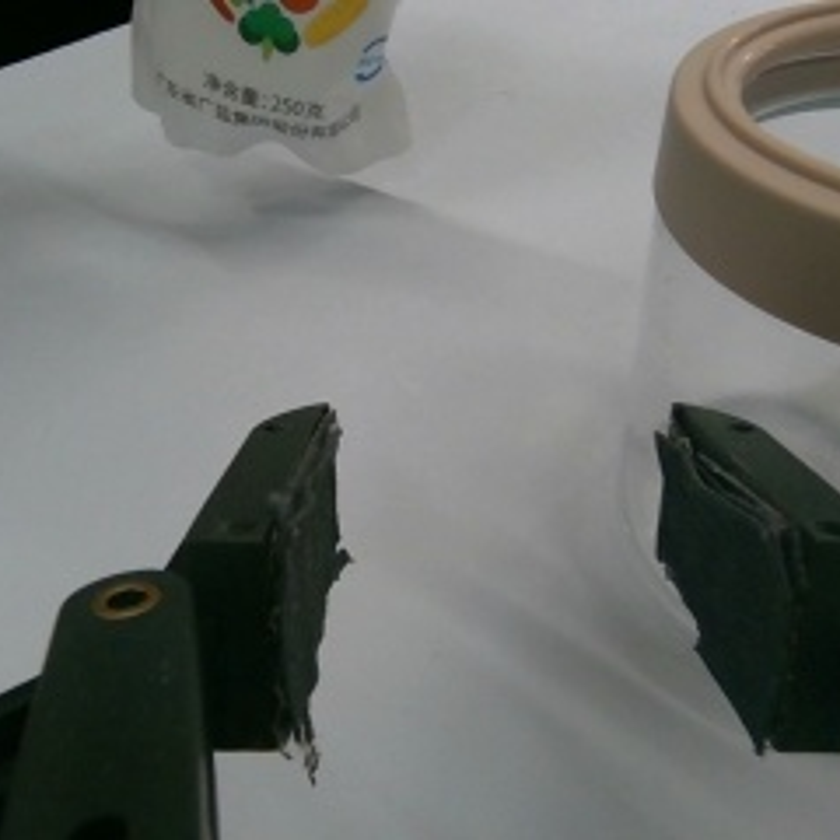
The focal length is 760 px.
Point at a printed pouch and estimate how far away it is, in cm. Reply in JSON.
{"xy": [260, 71], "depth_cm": 22.8}
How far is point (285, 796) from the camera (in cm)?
13.4
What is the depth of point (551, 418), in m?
0.193
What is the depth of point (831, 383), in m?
0.096
